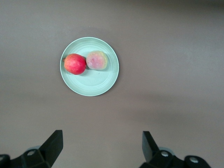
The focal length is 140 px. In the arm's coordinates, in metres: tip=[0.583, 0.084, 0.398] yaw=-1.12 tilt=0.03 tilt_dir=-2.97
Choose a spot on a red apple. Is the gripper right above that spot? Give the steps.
Red apple: at (75, 63)
Spot straight below the gripper: (110, 85)
Gap right in the picture ~ -0.121 m
Gap up in the picture ~ 0.087 m
Picture right, in the arm's axes = (cos(yaw), sin(yaw)) = (cos(-1.12), sin(-1.12)) = (0.436, -0.900)
Picture up, in the arm's axes = (-sin(yaw), cos(yaw)) = (0.900, 0.436)
Move = gap right * picture right + gap up * picture up = -0.121 * (0.436, -0.900) + 0.087 * (0.900, 0.436) = (0.026, 0.147) m
Goal = tip + move = (0.583, 0.084) + (0.026, 0.147) = (0.609, 0.231) m
Distance to move = sqrt(0.026**2 + 0.147**2) = 0.149 m
Lined up (within 0.02 m)? 0.149 >= 0.02, so no
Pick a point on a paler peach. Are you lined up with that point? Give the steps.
Paler peach: at (97, 60)
Spot straight below the gripper: (110, 85)
Gap right in the picture ~ -0.044 m
Gap up in the picture ~ 0.096 m
Picture right, in the arm's axes = (cos(yaw), sin(yaw)) = (cos(-1.12), sin(-1.12)) = (0.436, -0.900)
Picture up, in the arm's axes = (-sin(yaw), cos(yaw)) = (0.900, 0.436)
Move = gap right * picture right + gap up * picture up = -0.044 * (0.436, -0.900) + 0.096 * (0.900, 0.436) = (0.067, 0.081) m
Goal = tip + move = (0.583, 0.084) + (0.067, 0.081) = (0.650, 0.165) m
Distance to move = sqrt(0.067**2 + 0.081**2) = 0.105 m
Lined up (within 0.02 m)? 0.105 >= 0.02, so no
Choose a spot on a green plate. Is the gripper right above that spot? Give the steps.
Green plate: at (91, 84)
Spot straight below the gripper: (110, 85)
Gap right in the picture ~ -0.078 m
Gap up in the picture ~ 0.004 m
Picture right, in the arm's axes = (cos(yaw), sin(yaw)) = (cos(-1.12), sin(-1.12)) = (0.436, -0.900)
Picture up, in the arm's axes = (-sin(yaw), cos(yaw)) = (0.900, 0.436)
Move = gap right * picture right + gap up * picture up = -0.078 * (0.436, -0.900) + 0.004 * (0.900, 0.436) = (-0.030, 0.072) m
Goal = tip + move = (0.583, 0.084) + (-0.030, 0.072) = (0.553, 0.156) m
Distance to move = sqrt((-0.030)**2 + 0.072**2) = 0.078 m
Lined up (within 0.02 m)? 0.078 >= 0.02, so no
